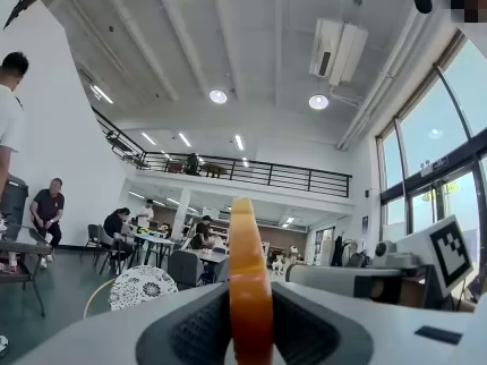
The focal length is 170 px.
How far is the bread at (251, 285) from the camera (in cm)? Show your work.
Real size: about 2.2 cm
Endpoints: (228, 287), (270, 285)
Size in the image = sqrt((270 - 228)^2 + (287 - 285)^2) = 42 px
Depth = focal length * real size / size in the image = 170 * 2.2 / 42 = 8.9 cm
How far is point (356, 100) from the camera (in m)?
3.900
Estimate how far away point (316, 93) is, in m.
4.405
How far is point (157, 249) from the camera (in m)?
3.424
